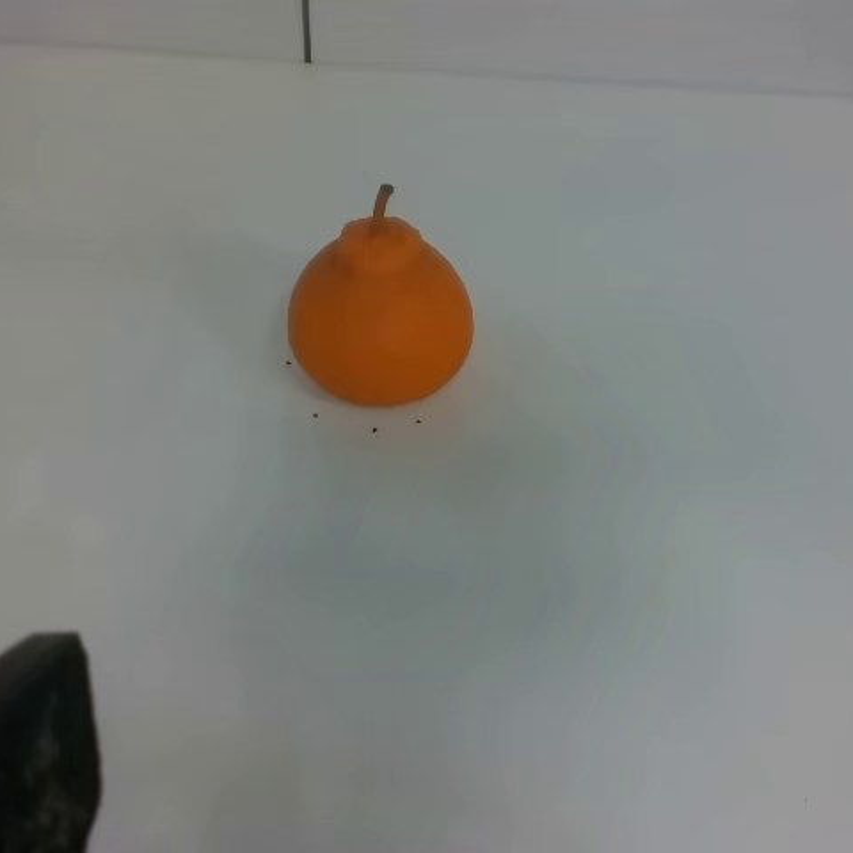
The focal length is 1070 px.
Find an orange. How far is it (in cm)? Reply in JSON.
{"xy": [381, 326], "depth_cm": 42.9}
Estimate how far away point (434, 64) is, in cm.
68.9
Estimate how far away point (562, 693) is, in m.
0.391
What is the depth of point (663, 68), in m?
0.669
